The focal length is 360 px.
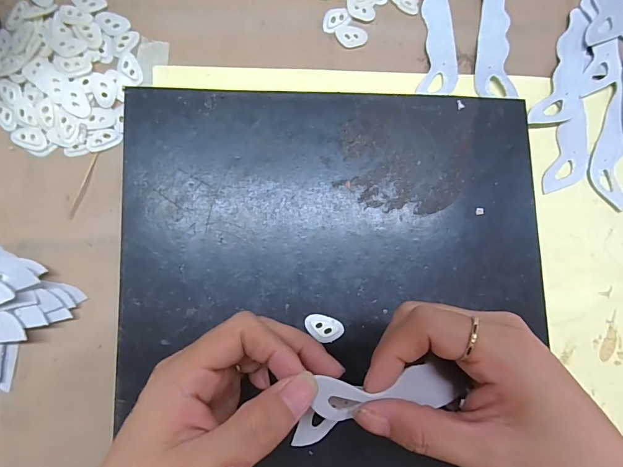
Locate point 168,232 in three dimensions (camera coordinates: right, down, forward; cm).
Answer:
(-9.8, -0.1, 24.5)

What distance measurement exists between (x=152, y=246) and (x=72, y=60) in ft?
0.515

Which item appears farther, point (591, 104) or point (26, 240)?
point (591, 104)

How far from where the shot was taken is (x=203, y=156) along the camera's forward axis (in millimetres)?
253

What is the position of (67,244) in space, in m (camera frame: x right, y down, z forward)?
(-0.176, 0.008, 0.258)

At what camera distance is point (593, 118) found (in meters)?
0.302

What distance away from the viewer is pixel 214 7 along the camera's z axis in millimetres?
290

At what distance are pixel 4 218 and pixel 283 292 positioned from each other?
8.33 inches

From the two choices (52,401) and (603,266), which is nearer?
(52,401)

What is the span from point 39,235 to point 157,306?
0.351 ft

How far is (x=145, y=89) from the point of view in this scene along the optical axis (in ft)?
0.841

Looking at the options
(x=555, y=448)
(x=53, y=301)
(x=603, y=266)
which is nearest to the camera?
(x=555, y=448)

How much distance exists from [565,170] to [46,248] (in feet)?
1.335

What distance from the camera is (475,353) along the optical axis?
5.77 inches

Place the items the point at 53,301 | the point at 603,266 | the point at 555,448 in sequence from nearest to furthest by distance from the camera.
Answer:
the point at 555,448 → the point at 53,301 → the point at 603,266

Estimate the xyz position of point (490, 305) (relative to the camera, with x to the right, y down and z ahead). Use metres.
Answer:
(0.128, 0.051, 0.255)

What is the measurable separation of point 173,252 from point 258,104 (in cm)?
12.2

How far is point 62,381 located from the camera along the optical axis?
0.812ft

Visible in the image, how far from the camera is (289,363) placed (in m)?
0.161

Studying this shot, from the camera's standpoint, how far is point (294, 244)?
0.251m

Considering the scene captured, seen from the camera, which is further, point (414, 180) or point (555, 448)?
point (414, 180)

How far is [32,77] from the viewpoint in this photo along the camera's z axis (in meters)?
0.265

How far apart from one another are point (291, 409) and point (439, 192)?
184mm
